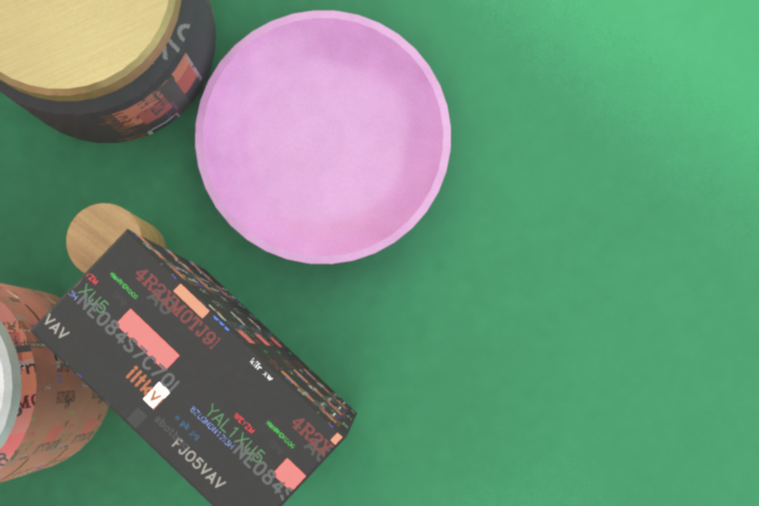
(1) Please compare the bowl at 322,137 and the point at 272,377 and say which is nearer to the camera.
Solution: The point at 272,377
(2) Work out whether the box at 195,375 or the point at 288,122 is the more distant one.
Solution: The point at 288,122
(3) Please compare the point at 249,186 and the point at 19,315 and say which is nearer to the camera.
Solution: The point at 19,315
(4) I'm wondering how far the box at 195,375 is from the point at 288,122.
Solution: Approximately 20.3cm
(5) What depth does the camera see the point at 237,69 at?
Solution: Approximately 57.5cm
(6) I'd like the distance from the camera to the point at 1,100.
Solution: Approximately 58.8cm
